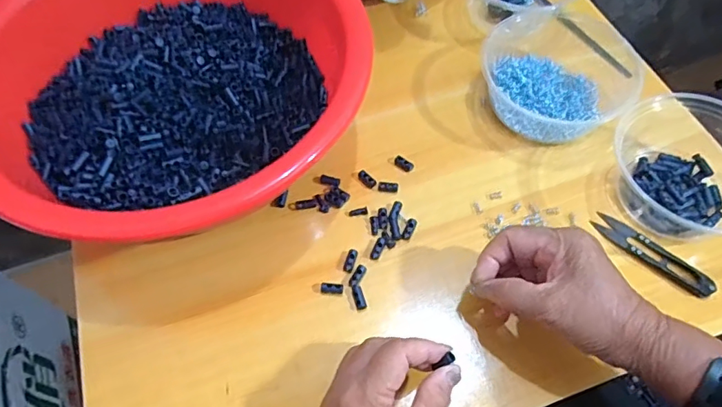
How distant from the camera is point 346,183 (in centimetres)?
46.8

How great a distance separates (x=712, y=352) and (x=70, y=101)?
0.510m

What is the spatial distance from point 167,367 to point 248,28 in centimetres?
32.3

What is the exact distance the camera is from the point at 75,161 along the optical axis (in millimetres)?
407

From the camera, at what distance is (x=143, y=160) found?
1.353 ft

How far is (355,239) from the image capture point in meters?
0.438

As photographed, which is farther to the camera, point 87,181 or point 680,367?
point 87,181

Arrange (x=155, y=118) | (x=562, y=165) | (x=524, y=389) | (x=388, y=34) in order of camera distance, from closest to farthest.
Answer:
(x=524, y=389) < (x=155, y=118) < (x=562, y=165) < (x=388, y=34)

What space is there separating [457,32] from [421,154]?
0.173 m

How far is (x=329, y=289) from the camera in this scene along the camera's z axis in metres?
0.415

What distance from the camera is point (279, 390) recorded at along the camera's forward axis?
1.246 feet

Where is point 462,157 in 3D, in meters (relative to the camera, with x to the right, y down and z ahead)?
(0.098, -0.044, 0.486)

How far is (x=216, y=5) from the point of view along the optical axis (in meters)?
0.514

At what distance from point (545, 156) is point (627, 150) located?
0.249ft

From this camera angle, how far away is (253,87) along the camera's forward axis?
47.3 centimetres

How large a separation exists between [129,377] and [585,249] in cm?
34.1

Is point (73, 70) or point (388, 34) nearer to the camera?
point (73, 70)

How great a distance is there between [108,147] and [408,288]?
0.890 ft

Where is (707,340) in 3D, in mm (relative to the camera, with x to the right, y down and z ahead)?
(211, 83, 308)

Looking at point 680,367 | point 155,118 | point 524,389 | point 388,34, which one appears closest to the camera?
point 680,367

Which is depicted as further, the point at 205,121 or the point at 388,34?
the point at 388,34

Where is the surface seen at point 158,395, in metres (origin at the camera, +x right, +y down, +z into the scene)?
(-0.151, 0.143, 0.375)

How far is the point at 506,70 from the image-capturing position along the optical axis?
506 millimetres
